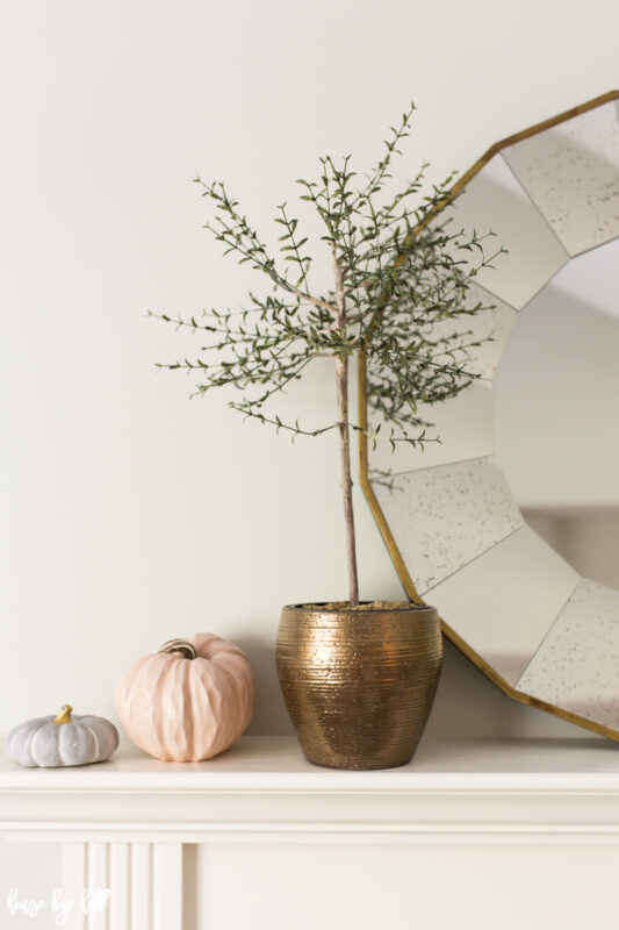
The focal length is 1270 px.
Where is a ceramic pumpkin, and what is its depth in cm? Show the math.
Location: (187, 699)
Edges: (123, 728), (251, 670)
Apparent size = sqrt((251 - 123)^2 + (728 - 670)^2) = 141 px
Actual size: about 14.0 cm
Depth = focal length * actual size / apparent size = 1270 * 14.0 / 141 = 126.1 cm
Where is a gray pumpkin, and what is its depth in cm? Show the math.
Location: (62, 741)
Edges: (7, 744), (117, 736)
Apparent size = sqrt((117 - 7)^2 + (744 - 736)^2) = 110 px
Actual size: about 10.9 cm
Depth = focal length * actual size / apparent size = 1270 * 10.9 / 110 = 125.8 cm
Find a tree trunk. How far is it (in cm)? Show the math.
Location: (345, 438)
Edges: (331, 243), (352, 606)
Apparent size = sqrt((352 - 331)^2 + (606 - 243)^2) = 364 px
Actual size: about 36.3 cm
Depth = focal length * actual size / apparent size = 1270 * 36.3 / 364 = 126.7 cm
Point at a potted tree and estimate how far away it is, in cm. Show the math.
Location: (407, 370)
Edges: (346, 161), (355, 765)
Apparent size = sqrt((355 - 346)^2 + (765 - 161)^2) = 604 px
Actual size: about 61.5 cm
Depth = focal length * actual size / apparent size = 1270 * 61.5 / 604 = 129.3 cm
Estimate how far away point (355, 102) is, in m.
1.45
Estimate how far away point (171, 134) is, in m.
1.46
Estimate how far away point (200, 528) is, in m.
1.42
